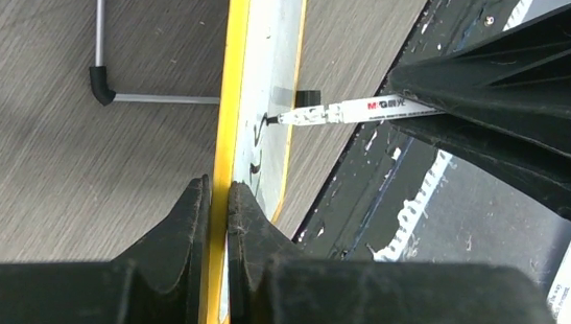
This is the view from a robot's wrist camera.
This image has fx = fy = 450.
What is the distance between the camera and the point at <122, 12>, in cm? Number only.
27.7

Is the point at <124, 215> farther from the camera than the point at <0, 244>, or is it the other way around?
point at <124, 215>

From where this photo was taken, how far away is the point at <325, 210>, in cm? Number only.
41.3

